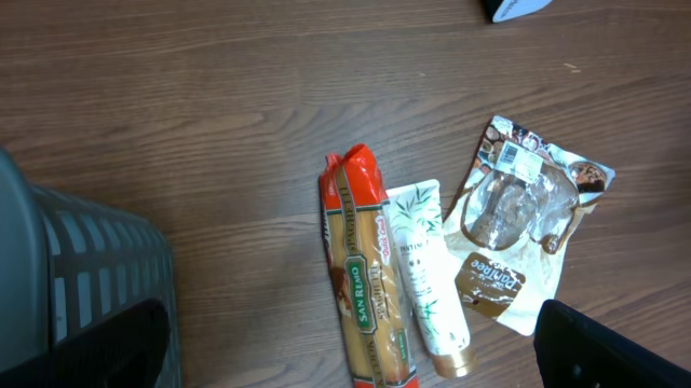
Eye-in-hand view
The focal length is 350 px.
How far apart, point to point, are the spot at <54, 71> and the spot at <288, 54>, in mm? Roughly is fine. approx. 248 mm
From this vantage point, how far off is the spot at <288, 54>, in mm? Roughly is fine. approx. 406 mm
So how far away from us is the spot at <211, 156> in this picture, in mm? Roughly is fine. approx. 385 mm
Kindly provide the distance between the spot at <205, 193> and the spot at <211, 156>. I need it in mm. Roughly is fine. approx. 41 mm
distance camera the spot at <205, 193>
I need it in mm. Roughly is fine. approx. 381 mm
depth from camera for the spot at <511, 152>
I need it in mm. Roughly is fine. approx. 433 mm
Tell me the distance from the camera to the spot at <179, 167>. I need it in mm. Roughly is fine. approx. 379 mm
